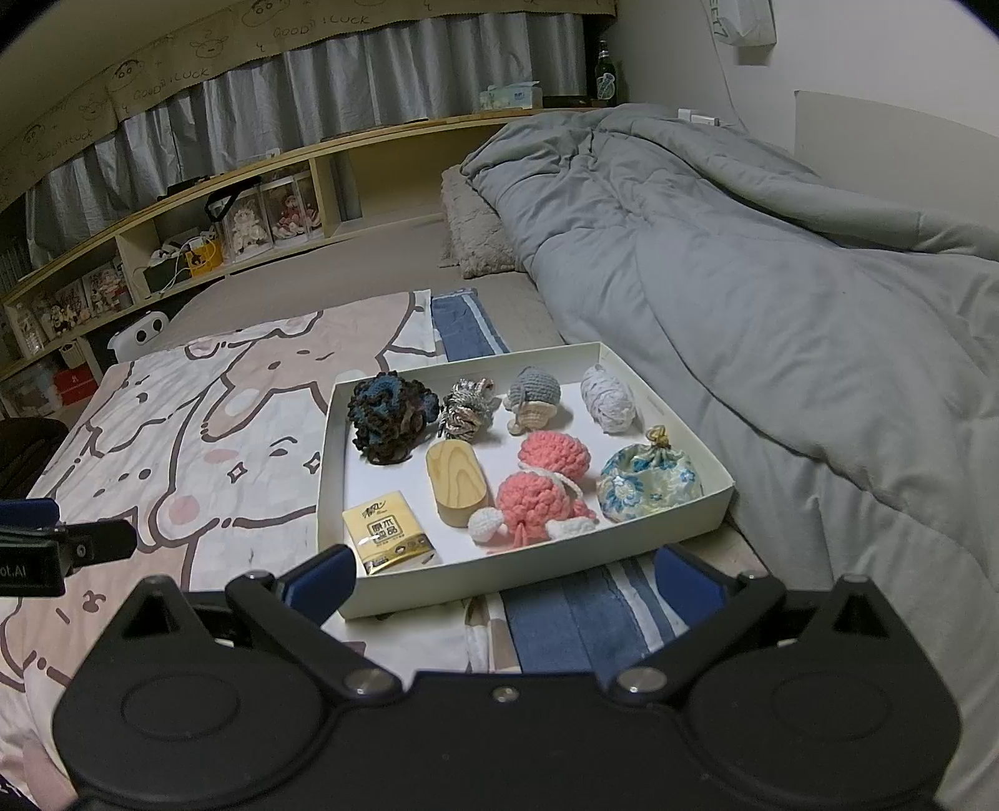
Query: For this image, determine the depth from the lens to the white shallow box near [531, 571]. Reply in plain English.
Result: Relative to the camera, the white shallow box near [531, 571] sits at a depth of 31.2 cm.
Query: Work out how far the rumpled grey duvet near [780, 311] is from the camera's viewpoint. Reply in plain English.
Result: Seen from the camera, the rumpled grey duvet near [780, 311] lies at a depth of 34.9 cm.
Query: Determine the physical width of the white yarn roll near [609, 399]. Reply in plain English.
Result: The physical width of the white yarn roll near [609, 399] comes out to 4.8 cm.
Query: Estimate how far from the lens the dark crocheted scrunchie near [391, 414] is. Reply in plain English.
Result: The dark crocheted scrunchie near [391, 414] lies at roughly 43.2 cm from the camera.
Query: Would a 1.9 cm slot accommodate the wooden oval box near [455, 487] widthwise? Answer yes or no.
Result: No.
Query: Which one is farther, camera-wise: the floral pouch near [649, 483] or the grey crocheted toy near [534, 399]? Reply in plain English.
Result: As for the floral pouch near [649, 483] and the grey crocheted toy near [534, 399], the farther away is the grey crocheted toy.
